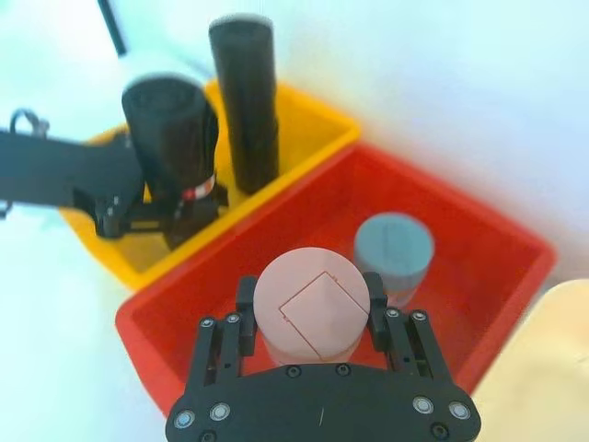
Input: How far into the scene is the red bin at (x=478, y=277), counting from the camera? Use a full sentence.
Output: Looking through the camera, the red bin at (x=478, y=277) is about 28.8 centimetres away.
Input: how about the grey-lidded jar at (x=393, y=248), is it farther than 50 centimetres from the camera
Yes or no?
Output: No.
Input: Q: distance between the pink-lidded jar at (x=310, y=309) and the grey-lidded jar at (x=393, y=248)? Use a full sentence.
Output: The pink-lidded jar at (x=310, y=309) and the grey-lidded jar at (x=393, y=248) sit about 9.8 centimetres from each other.
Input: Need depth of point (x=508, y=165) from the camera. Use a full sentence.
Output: In this image, the depth of point (x=508, y=165) is roughly 28.4 centimetres.
